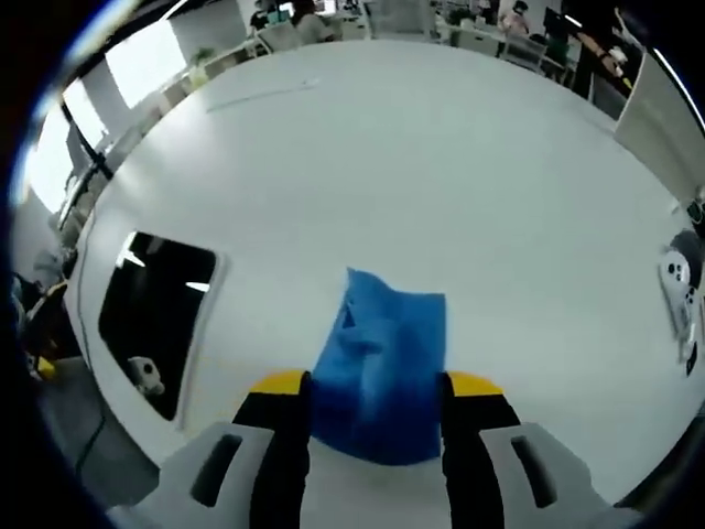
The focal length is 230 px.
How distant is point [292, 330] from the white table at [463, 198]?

approx. 173 millimeters

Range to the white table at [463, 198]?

approx. 184 millimeters

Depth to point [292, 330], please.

approx. 147 millimeters

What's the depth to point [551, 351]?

approx. 126 millimeters

